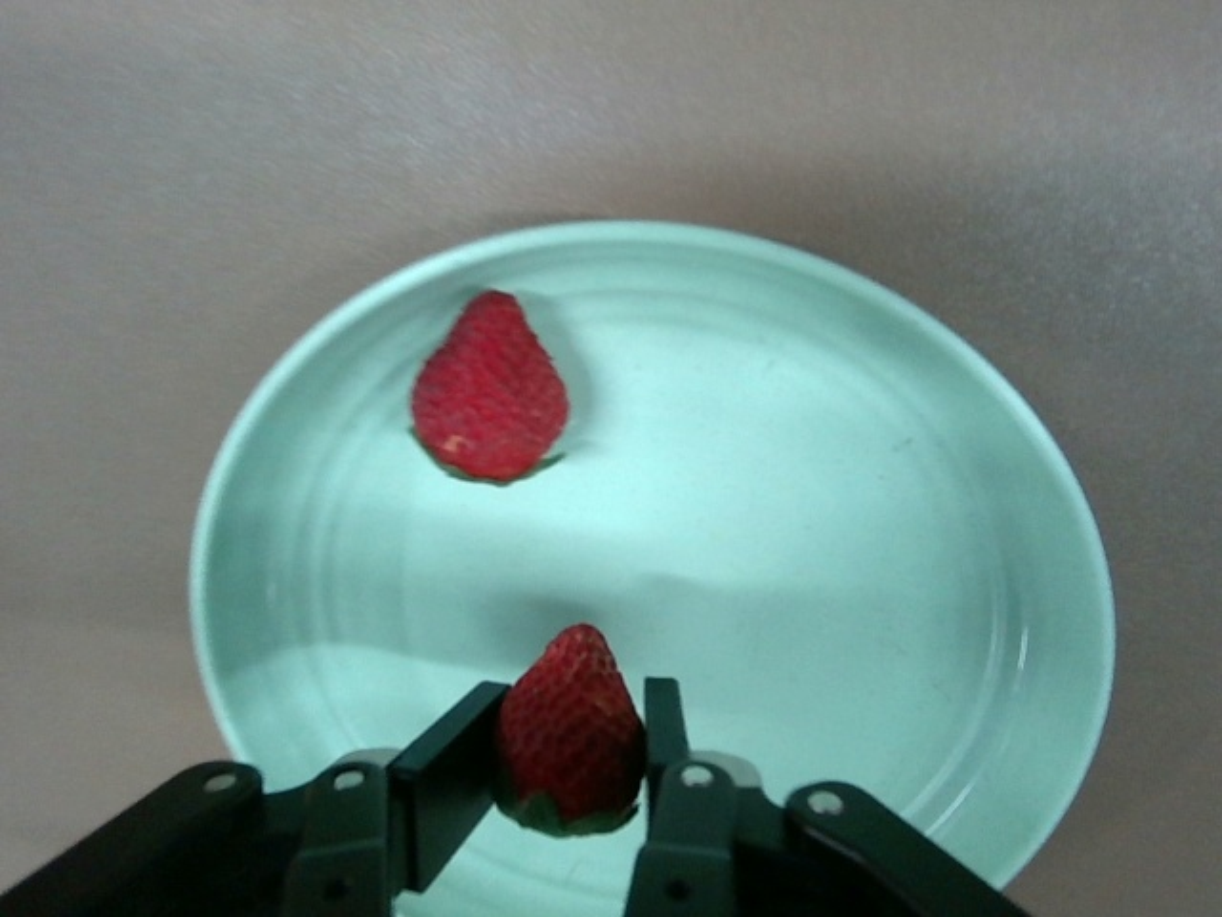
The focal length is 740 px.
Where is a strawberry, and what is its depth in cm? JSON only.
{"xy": [489, 400], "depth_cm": 13.8}
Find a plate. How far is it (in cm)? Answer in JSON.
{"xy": [808, 514], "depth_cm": 16.7}
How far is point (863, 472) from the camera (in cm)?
16.1
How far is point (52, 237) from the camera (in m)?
0.167
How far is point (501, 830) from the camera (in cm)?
20.6
